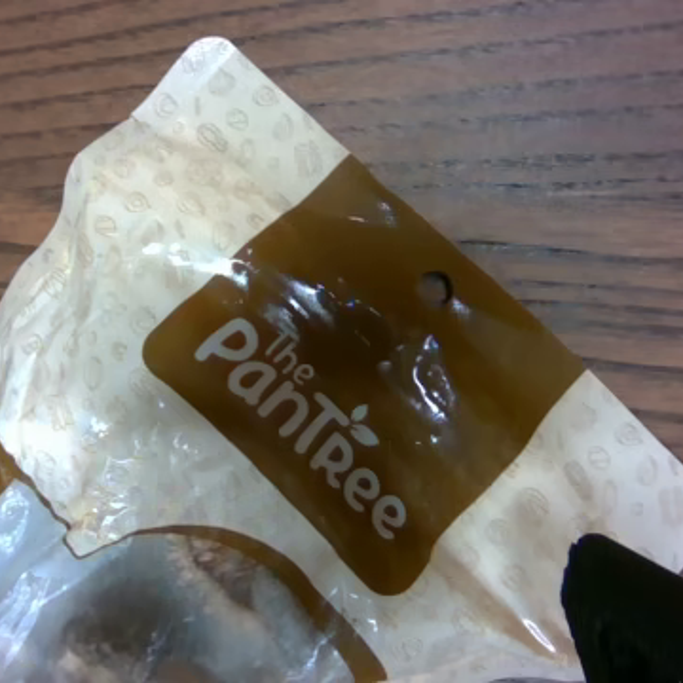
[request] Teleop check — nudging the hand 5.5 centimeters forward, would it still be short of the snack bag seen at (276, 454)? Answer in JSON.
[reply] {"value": false}
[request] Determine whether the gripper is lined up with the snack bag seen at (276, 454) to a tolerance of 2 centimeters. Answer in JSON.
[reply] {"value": true}
